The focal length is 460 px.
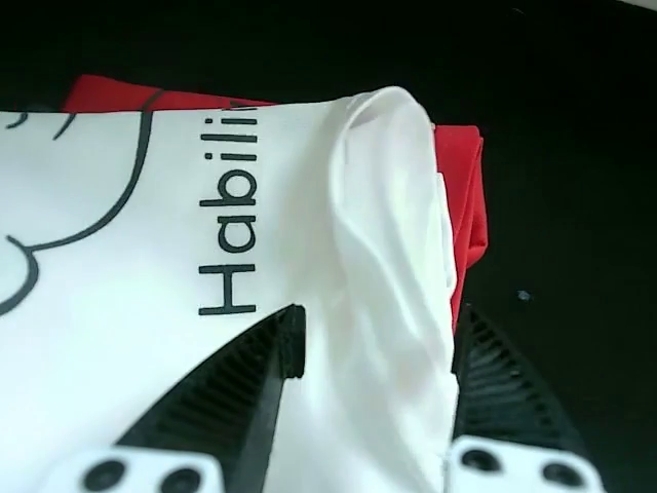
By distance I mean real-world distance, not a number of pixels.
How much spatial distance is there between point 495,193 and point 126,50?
7.87 inches

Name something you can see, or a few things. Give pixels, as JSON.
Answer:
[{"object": "white shirt", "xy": [124, 267]}]

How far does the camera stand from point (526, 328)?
0.828 ft

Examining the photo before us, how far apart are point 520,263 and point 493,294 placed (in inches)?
0.97

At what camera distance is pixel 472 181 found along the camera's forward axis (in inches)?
7.12

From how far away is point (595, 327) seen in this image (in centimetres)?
26.4

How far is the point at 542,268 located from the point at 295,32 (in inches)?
7.23

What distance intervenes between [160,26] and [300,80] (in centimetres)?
7.0

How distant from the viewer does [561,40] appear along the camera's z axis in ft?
0.931

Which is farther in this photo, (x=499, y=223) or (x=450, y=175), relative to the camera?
(x=499, y=223)

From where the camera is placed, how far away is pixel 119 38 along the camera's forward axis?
0.216 metres

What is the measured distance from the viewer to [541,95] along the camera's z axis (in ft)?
0.900

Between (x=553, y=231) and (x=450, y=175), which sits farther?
(x=553, y=231)

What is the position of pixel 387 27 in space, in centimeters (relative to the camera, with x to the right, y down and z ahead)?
(3.5, -11.5, 25.4)

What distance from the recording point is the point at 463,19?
26.7cm

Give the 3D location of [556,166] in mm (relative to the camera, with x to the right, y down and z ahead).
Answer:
(135, -42, 270)

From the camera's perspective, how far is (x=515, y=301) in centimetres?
25.3
